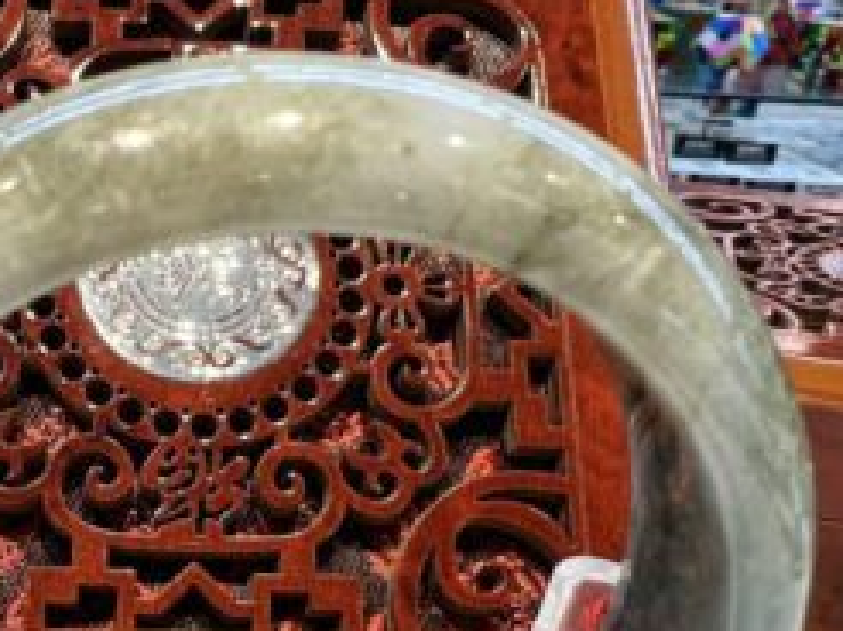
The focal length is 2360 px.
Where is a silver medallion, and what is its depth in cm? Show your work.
Location: (207, 306)
Edge pixels: (90, 320), (320, 286)
Span in the image = √((320 - 90)² + (320 - 286)²) = 232 px
Physical span ≈ 2.7 cm
Distance = focal length × physical span / span in the image = 2360 × 2.7 / 232 = 27.5 cm
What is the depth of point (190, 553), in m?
0.27
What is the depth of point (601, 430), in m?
0.27
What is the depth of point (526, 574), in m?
0.27
